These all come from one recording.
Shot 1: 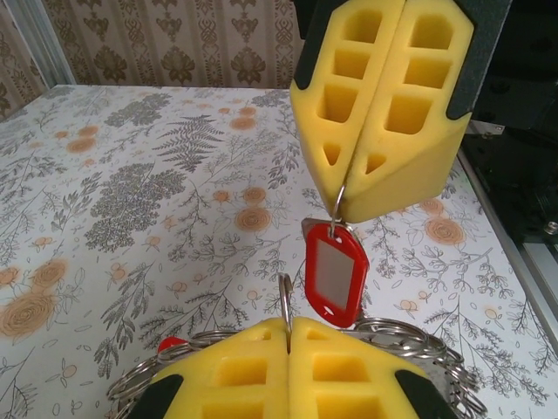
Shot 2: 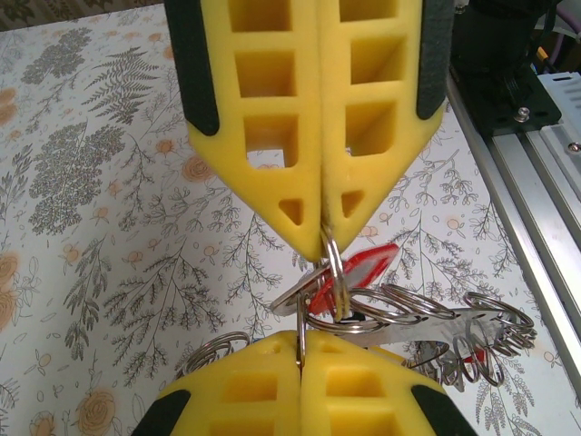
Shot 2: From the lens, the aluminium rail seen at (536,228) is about 10.7 in away.
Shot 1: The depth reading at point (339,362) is 2.8 in.
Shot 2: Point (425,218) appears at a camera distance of 11.4 in.
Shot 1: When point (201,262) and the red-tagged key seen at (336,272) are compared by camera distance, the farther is point (201,262).
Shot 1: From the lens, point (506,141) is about 14.7 in away.
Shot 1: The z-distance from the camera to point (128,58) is 26.5 in.
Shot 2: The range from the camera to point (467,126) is 13.2 in.
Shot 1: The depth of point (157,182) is 16.6 in.
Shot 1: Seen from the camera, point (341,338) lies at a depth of 3.0 in.
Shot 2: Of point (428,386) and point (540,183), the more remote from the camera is point (540,183).
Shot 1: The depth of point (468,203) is 15.1 in.
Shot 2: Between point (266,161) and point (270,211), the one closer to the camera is point (270,211).
